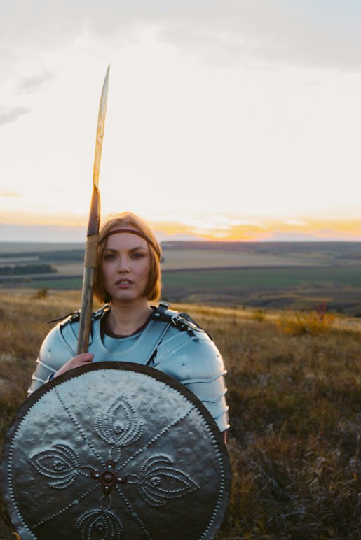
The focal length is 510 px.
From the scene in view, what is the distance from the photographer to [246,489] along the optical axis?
164 inches

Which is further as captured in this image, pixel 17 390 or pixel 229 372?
pixel 229 372

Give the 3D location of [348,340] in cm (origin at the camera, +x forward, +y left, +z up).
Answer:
(1341, -414, -181)

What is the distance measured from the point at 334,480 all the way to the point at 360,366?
16.7 ft

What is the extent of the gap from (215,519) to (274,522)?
2.36 m

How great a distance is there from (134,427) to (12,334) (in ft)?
32.2

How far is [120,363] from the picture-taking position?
1856 millimetres

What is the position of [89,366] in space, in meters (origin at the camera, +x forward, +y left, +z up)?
(1.85, 0.34, -0.36)

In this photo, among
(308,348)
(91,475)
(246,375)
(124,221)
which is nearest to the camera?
(91,475)

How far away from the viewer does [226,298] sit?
195 ft

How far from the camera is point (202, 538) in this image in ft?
6.18

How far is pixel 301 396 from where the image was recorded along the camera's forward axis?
6.88 meters

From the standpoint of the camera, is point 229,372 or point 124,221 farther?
point 229,372

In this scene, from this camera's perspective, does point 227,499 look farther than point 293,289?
No

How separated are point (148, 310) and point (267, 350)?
8.26 m

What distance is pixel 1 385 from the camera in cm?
685

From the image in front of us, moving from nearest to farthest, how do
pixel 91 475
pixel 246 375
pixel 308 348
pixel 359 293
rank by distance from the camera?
pixel 91 475 → pixel 246 375 → pixel 308 348 → pixel 359 293

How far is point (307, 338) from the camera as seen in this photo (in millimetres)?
13806

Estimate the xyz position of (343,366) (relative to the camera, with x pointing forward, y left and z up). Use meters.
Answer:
(9.17, -2.74, -1.70)

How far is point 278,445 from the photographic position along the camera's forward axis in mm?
5072

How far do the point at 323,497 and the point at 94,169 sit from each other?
328 cm

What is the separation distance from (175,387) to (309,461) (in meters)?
3.48

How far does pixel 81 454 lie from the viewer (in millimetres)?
1814
